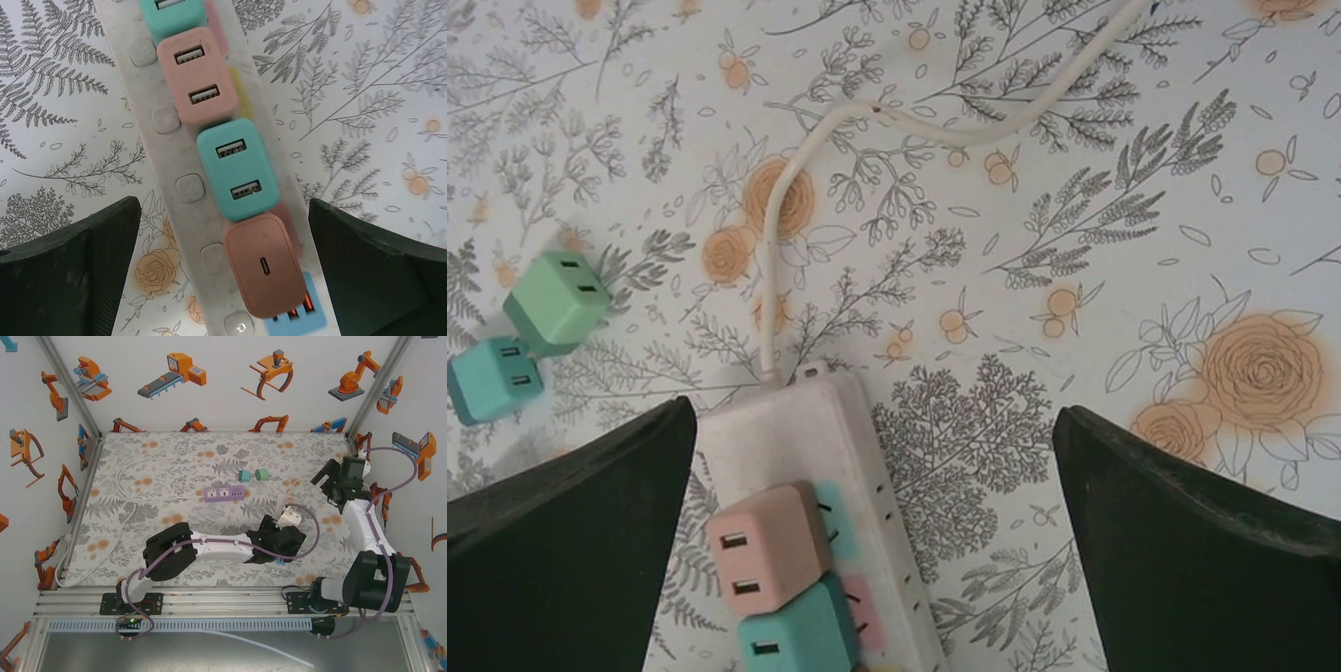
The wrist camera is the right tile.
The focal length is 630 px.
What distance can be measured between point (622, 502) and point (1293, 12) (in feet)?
0.874

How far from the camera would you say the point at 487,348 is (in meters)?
0.351

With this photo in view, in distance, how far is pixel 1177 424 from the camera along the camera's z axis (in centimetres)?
25.2

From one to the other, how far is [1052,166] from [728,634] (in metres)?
0.290

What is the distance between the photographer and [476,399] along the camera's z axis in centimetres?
35.6

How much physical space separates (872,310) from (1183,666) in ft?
0.723

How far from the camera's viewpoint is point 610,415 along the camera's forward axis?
356 millimetres

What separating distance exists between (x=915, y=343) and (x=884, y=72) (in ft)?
0.399

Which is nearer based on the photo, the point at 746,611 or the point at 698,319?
the point at 746,611

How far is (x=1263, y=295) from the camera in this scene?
23.7 centimetres

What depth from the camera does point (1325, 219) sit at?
0.750ft

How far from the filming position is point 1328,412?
0.233 metres

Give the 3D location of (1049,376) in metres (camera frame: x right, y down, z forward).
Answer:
(0.066, 0.017, 0.268)

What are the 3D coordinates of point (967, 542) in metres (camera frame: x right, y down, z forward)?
(0.033, 0.094, 0.287)

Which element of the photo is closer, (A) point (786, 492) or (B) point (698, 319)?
(A) point (786, 492)

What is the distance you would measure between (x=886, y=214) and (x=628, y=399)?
0.182m

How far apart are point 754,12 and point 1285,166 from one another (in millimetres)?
241

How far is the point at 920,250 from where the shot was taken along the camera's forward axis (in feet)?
0.928

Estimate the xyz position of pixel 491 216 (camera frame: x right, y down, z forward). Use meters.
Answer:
(-0.245, -0.073, 0.376)

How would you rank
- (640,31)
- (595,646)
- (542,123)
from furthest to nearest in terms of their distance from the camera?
(542,123) → (640,31) → (595,646)

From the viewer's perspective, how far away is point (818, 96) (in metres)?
0.294

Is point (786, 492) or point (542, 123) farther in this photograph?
point (542, 123)

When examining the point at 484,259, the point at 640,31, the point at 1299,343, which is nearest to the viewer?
the point at 1299,343
